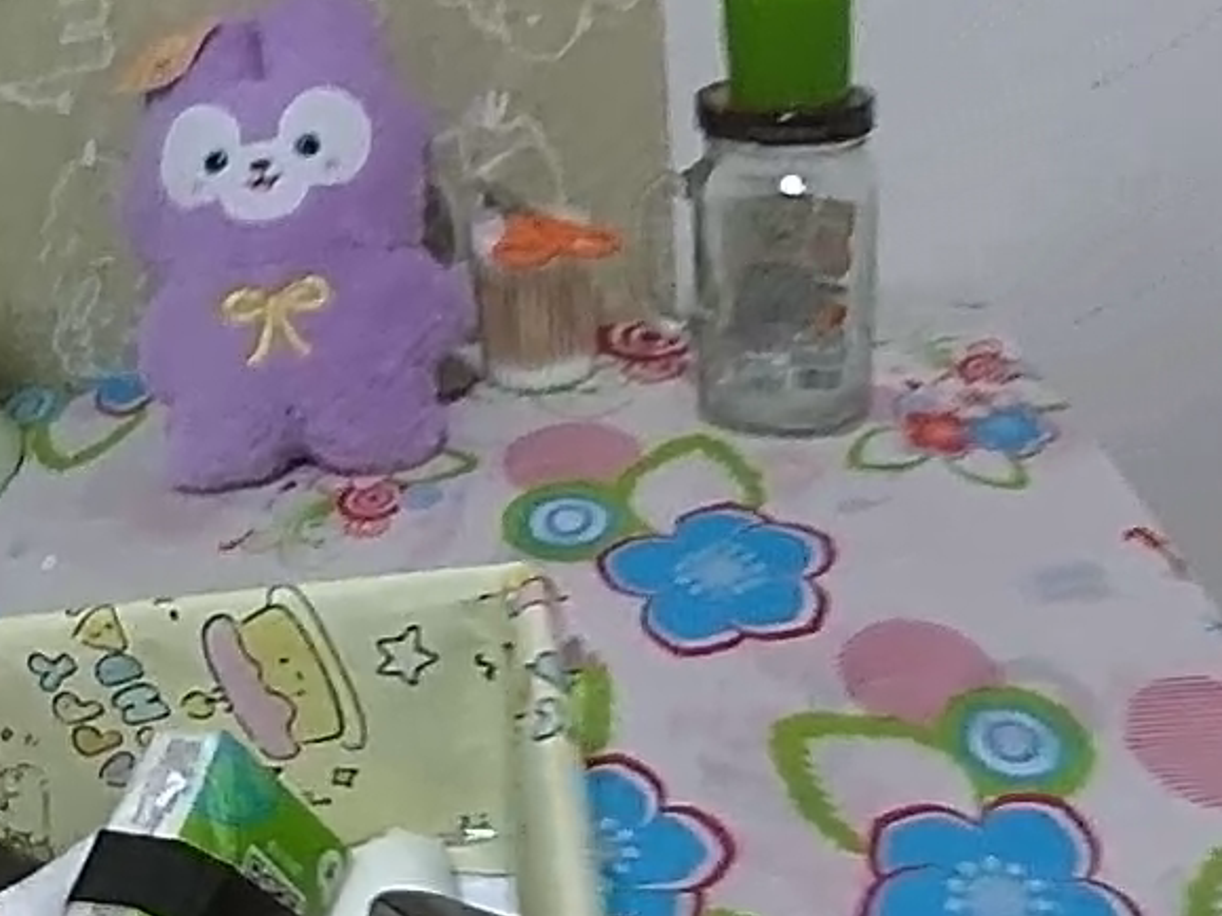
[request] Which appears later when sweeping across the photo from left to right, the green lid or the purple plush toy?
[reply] The green lid
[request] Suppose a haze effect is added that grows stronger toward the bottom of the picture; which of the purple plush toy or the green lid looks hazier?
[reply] The purple plush toy
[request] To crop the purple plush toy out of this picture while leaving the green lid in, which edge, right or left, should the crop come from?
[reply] Left
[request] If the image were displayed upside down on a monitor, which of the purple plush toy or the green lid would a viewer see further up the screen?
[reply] The purple plush toy
